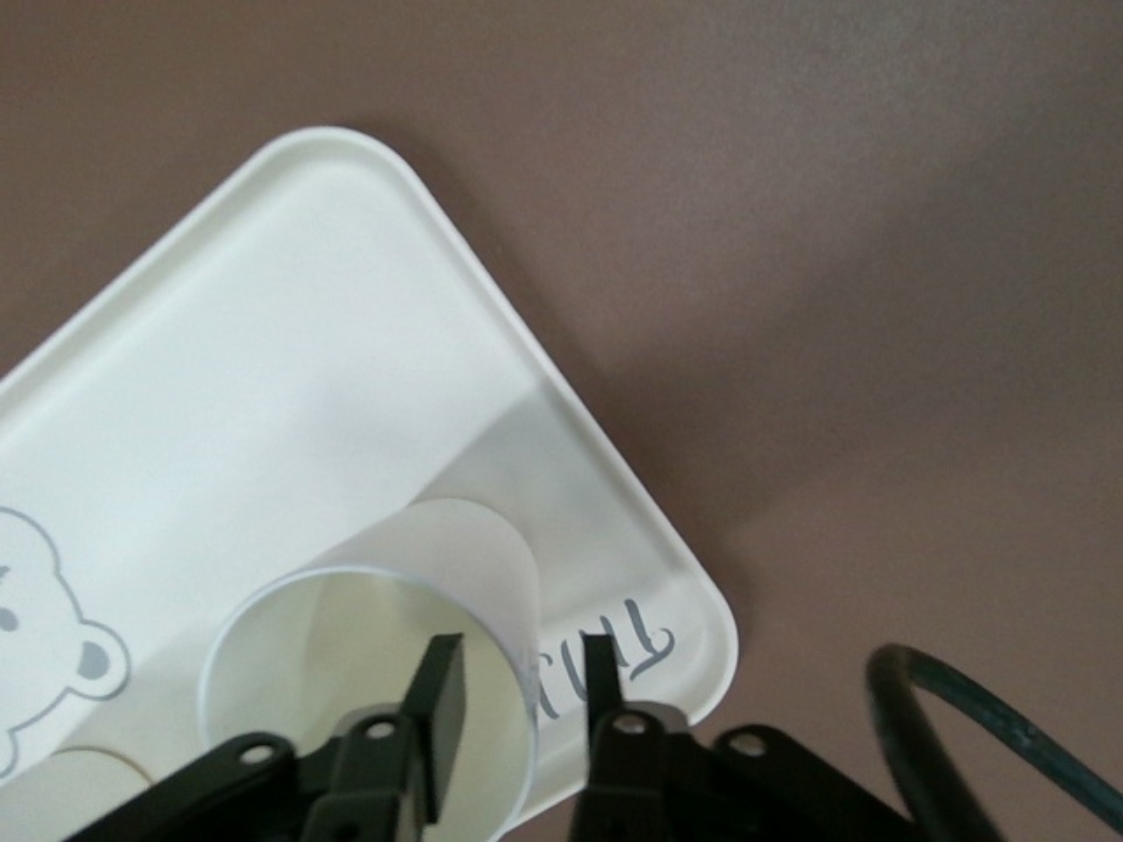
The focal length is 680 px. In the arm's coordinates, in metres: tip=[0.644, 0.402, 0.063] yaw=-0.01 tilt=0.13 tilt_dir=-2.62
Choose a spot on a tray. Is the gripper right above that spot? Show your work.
Tray: at (309, 363)
Where the gripper would land: (529, 643)
Gap right in the image ≈ -0.078 m
Gap up in the image ≈ 0.069 m
Image right, in the arm's axes = (cos(yaw), sin(yaw)) = (cos(-0.01), sin(-0.01)) = (1.000, -0.010)
Image up, in the arm's axes = (-sin(yaw), cos(yaw)) = (0.010, 1.000)
Move = gap right · image right + gap up · image up = -0.078 · (1.000, -0.010) + 0.069 · (0.010, 1.000) = (-0.077, 0.070) m
New position = tip + move = (0.644, 0.402) + (-0.077, 0.070) = (0.567, 0.472) m
Distance to move = √((-0.077)² + 0.070²) = 0.104 m
Lined up (within 0.02 m)? 0.104 ≥ 0.02, so no
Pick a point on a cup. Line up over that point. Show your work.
Cup: at (325, 644)
Where the gripper would land: (529, 643)
Gap right in the image ≈ -0.058 m
Gap up in the image ≈ -0.005 m
Image right, in the arm's axes = (cos(yaw), sin(yaw)) = (cos(-0.01), sin(-0.01)) = (1.000, -0.010)
Image up, in the arm's axes = (-sin(yaw), cos(yaw)) = (0.010, 1.000)
Move = gap right · image right + gap up · image up = -0.058 · (1.000, -0.010) + (-0.005) · (0.010, 1.000) = (-0.058, -0.004) m
New position = tip + move = (0.644, 0.402) + (-0.058, -0.004) = (0.586, 0.398) m
Distance to move = √((-0.058)² + (-0.004)²) = 0.058 m
Lined up before the move (within 0.02 m)? 0.058 ≥ 0.02, so no
